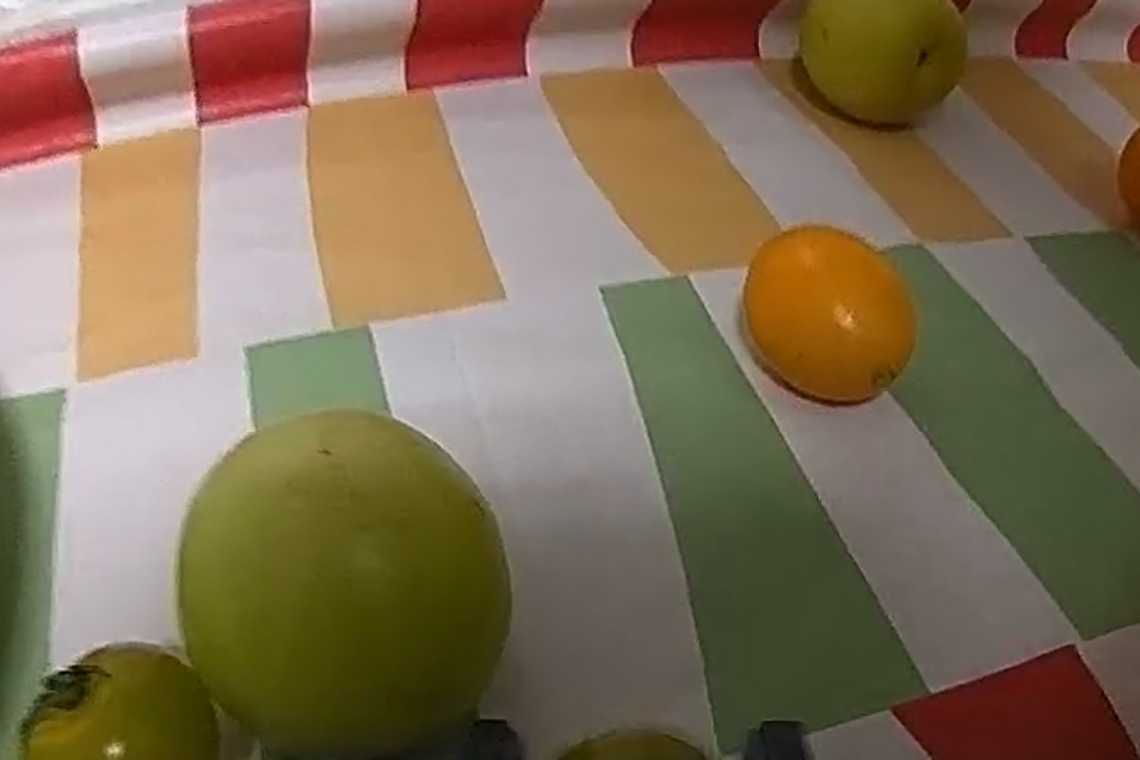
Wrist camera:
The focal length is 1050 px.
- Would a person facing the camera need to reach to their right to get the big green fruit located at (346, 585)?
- yes
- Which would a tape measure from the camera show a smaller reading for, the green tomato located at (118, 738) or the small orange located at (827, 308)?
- the green tomato
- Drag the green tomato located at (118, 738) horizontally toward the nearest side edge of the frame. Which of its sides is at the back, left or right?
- right
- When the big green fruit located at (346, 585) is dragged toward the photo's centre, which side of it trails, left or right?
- left
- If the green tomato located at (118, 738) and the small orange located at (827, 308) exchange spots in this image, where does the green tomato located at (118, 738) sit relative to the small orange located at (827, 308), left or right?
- right
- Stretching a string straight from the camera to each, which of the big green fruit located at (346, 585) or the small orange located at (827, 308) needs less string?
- the big green fruit
